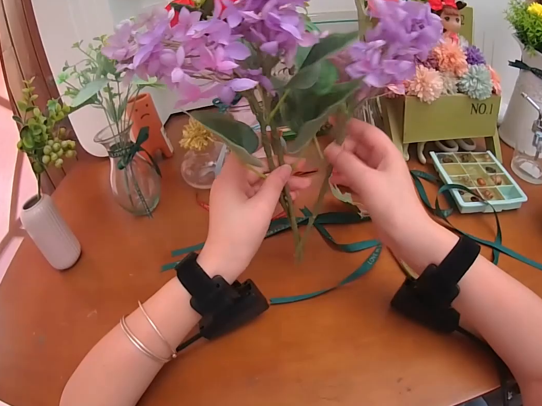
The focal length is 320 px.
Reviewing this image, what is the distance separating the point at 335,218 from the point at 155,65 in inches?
11.64

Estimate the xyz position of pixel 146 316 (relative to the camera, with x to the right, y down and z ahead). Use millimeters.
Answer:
(-100, 90, 228)

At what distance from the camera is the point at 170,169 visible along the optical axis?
0.60 meters

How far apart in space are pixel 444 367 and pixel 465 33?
53.4cm

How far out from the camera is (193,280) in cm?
24.1

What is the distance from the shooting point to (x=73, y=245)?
0.39 meters

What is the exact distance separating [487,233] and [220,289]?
347 millimetres

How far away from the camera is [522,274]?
285 mm

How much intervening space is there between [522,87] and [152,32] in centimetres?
61.6

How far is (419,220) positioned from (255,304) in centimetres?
17.0

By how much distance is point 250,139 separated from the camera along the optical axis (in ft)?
0.86

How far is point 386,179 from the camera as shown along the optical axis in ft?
0.80

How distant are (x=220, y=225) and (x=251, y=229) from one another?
0.080ft

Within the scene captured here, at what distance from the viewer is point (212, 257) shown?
0.806 ft

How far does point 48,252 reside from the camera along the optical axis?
35.4 centimetres

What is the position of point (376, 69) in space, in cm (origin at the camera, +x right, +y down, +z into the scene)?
(8.4, -10.9, 23.0)

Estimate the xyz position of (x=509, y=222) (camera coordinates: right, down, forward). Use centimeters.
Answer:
(33.8, 2.5, 35.7)

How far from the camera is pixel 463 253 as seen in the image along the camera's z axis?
217 mm
